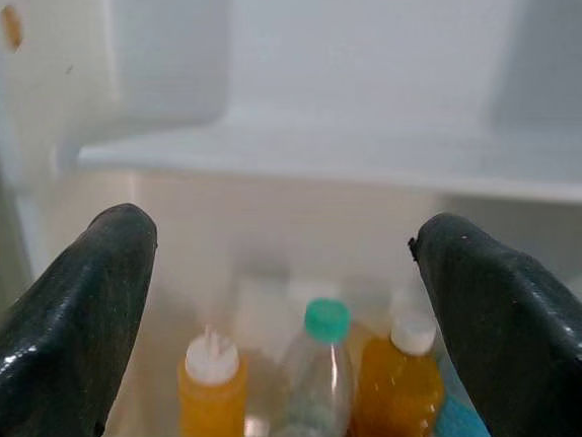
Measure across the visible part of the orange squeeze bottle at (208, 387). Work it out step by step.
True size ≈ 5.0 cm
Opposite edges: (178, 387), (246, 387)
Apparent size = 246 - 178 = 68 px
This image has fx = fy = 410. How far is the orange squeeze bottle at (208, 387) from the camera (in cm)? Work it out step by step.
Distance = focal length × true size / apparent size = 410 × 5.0 / 68 = 30.1 cm
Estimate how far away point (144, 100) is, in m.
0.260
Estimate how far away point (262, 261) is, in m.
0.327
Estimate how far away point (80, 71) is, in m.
0.216
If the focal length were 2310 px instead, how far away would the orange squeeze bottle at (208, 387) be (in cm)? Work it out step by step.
Distance = focal length × true size / apparent size = 2310 × 5.0 / 68 = 169.9 cm
